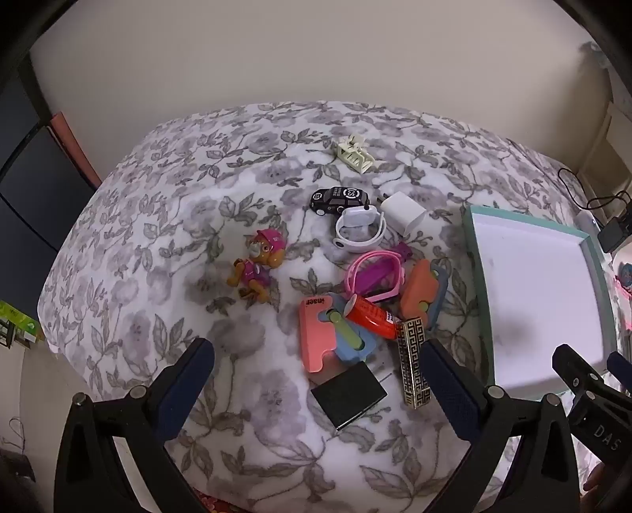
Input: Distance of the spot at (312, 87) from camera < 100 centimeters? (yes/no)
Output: yes
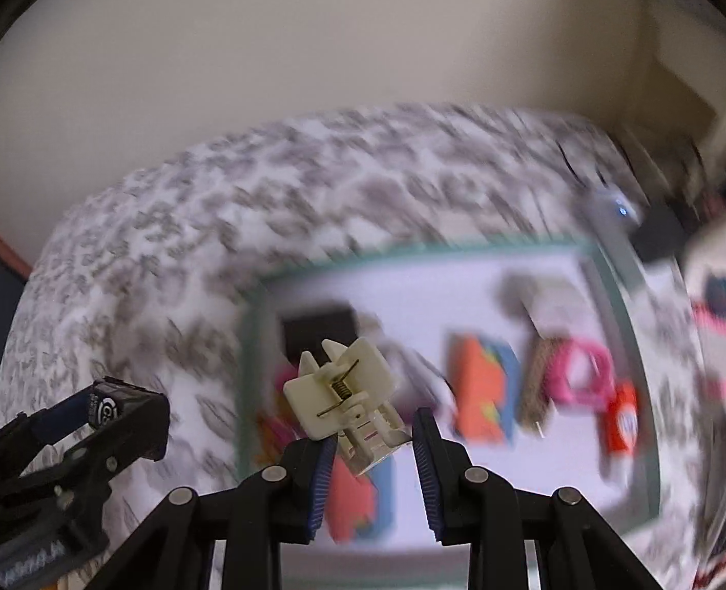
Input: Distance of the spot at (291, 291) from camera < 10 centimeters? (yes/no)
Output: no
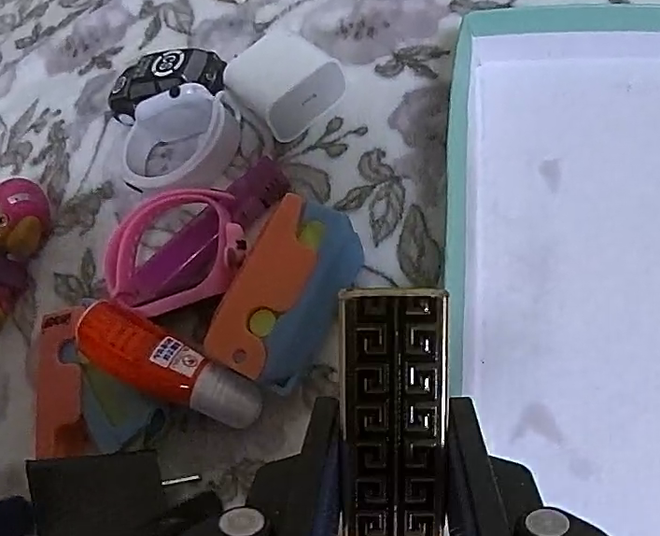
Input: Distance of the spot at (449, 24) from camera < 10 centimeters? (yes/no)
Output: no
